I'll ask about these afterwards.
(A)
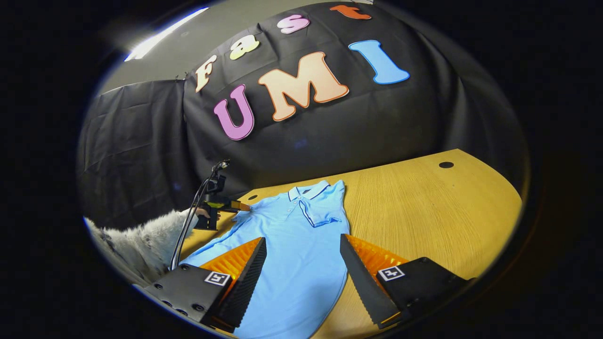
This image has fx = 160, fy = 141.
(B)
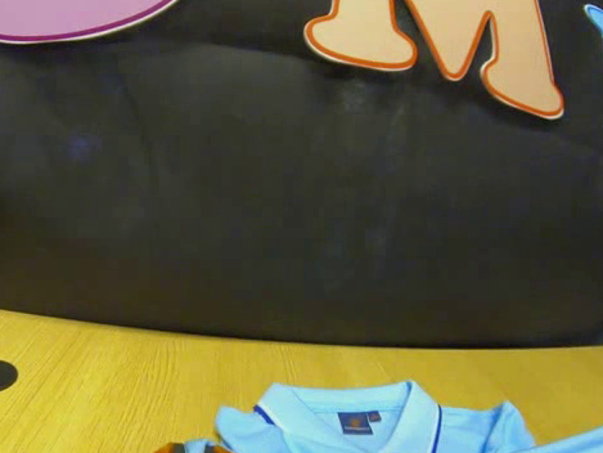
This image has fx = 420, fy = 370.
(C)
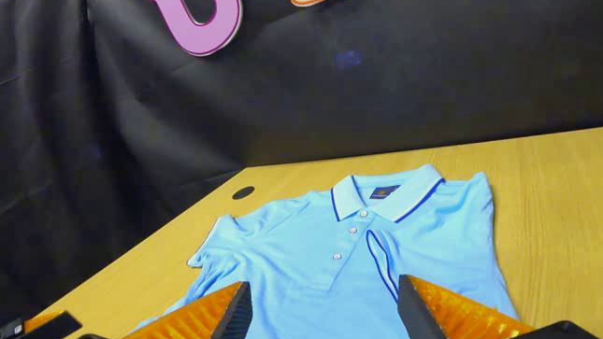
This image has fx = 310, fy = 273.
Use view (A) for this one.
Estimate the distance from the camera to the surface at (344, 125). 55.8 centimeters
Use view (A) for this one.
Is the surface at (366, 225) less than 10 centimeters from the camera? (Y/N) N
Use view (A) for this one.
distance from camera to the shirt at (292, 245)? 28.8 centimeters
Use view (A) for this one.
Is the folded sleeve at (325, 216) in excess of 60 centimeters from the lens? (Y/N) N
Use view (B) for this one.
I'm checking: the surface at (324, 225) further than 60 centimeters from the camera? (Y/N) N
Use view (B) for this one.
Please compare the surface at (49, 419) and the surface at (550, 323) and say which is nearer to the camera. the surface at (49, 419)
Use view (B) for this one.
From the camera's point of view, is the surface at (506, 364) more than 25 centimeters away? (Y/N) Y
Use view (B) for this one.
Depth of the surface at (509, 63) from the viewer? 39.0 centimeters
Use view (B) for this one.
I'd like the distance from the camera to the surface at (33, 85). 31.0 centimeters
